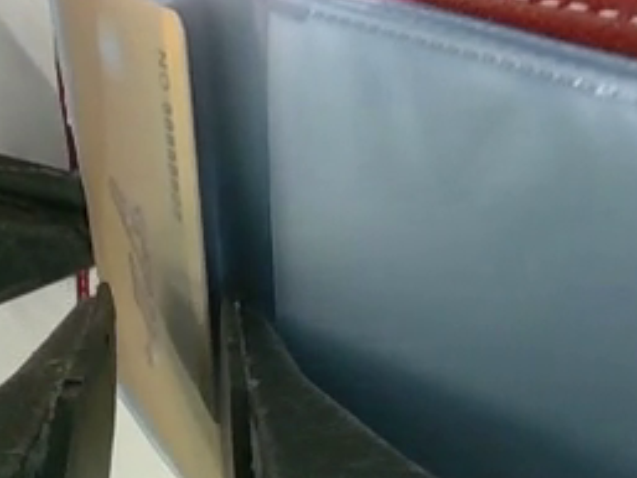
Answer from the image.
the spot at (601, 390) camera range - 9.6 cm
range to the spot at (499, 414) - 10.7 cm
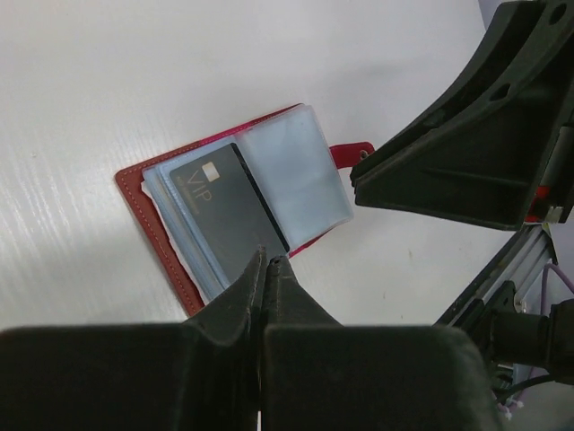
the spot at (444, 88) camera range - 46.0 cm
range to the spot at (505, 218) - 17.1 cm
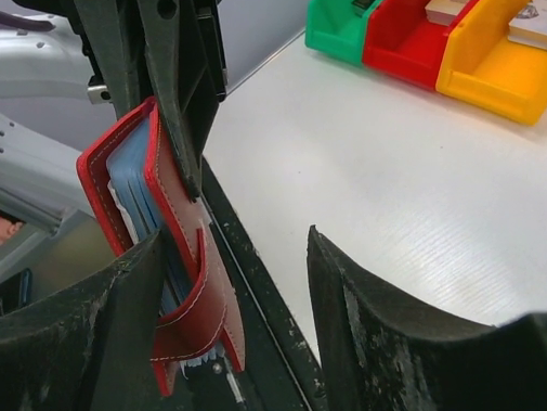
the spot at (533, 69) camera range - 50.3 cm
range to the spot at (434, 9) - 58.2 cm
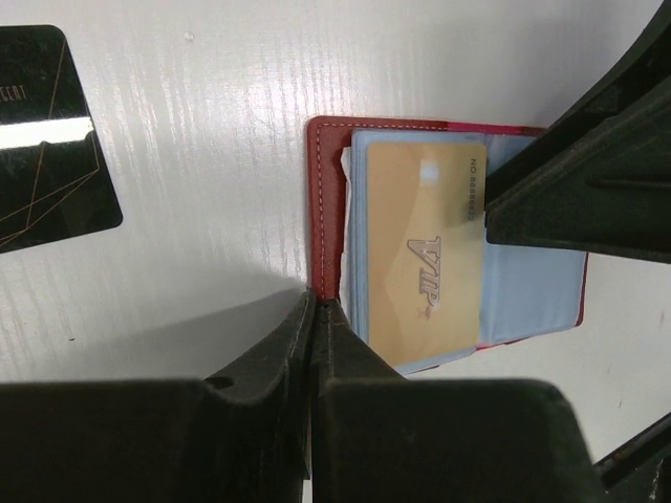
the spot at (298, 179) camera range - 14.2 cm
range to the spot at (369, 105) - 14.9 cm
